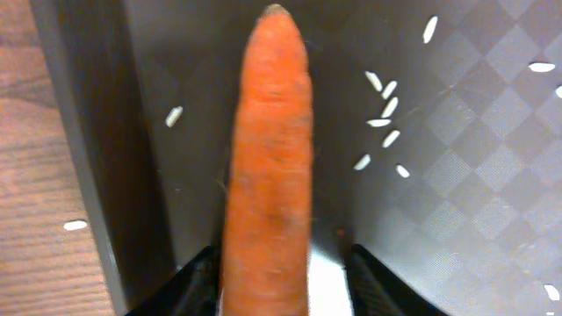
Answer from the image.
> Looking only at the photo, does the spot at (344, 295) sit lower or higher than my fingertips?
lower
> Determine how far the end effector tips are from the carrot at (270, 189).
1.4in
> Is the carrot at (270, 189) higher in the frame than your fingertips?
yes
